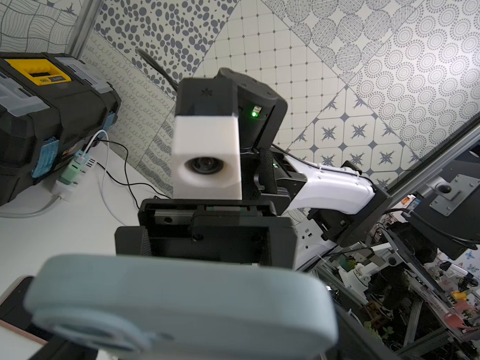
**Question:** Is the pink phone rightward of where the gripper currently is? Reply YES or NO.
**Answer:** NO

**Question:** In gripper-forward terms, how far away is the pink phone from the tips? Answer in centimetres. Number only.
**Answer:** 16.5

